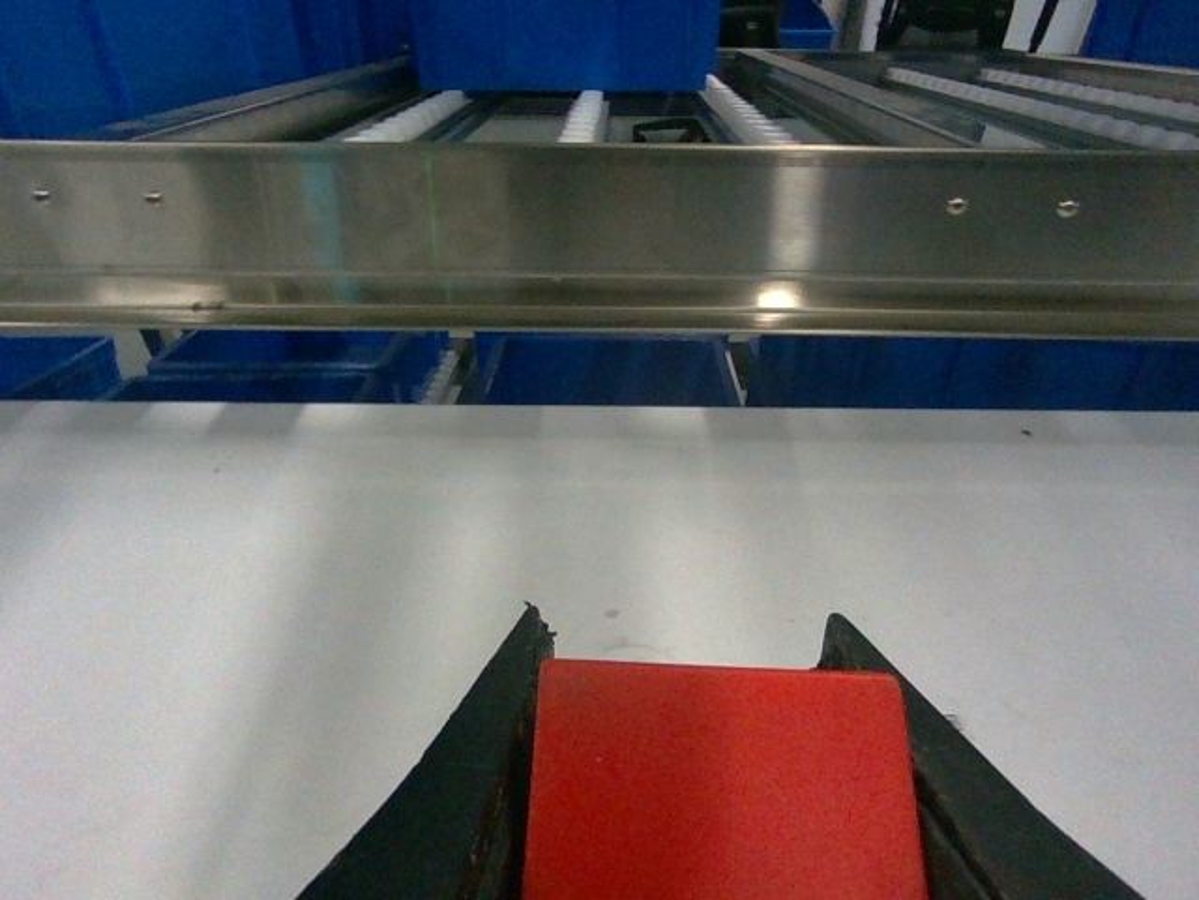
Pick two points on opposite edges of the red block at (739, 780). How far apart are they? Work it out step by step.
True size ≈ 3.7 cm
Edges: (532, 780), (911, 780)
Size in the image = 911 - 532 = 379 px
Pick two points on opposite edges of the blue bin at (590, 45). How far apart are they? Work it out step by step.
True size ≈ 32.4 cm
Edges: (414, 45), (716, 45)
Size in the image = 716 - 414 = 302 px
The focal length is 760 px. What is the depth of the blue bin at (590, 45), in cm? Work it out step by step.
Distance = focal length × true size / size in the image = 760 × 32.4 / 302 = 81.5 cm
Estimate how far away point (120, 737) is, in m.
0.33
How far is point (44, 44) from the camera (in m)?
0.42
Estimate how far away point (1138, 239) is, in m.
0.40
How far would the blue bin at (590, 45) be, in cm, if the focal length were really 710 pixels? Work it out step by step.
Distance = focal length × true size / size in the image = 710 × 32.4 / 302 = 76.2 cm
